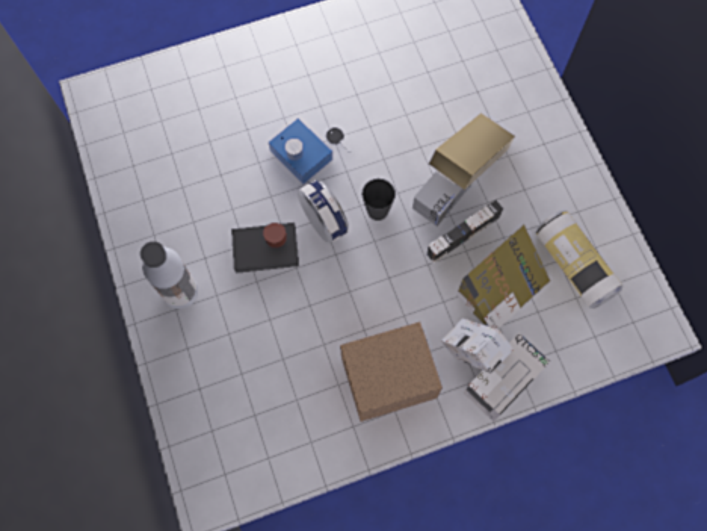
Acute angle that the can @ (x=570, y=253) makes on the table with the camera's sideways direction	59°
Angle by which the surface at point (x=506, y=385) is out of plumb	90°
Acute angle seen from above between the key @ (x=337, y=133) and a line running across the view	48°
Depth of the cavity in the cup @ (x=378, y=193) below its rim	5.5 cm
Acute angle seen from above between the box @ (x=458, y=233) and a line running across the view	35°
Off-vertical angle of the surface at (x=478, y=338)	35°
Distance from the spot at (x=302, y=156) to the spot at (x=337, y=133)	7.4 cm
